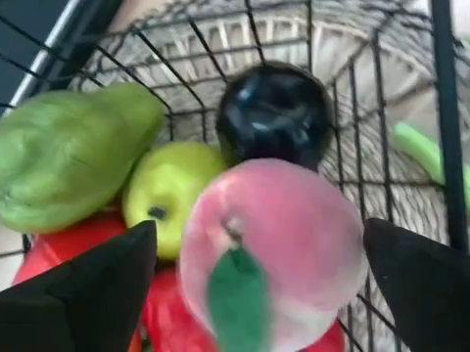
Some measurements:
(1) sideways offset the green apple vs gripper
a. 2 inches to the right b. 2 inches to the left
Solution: b
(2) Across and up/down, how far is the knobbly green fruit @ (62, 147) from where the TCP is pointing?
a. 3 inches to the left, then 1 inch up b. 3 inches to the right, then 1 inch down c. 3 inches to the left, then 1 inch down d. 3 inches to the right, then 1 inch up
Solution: a
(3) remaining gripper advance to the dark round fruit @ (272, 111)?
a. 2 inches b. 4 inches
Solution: a
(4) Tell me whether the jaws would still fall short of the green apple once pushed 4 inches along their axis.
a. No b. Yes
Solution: a
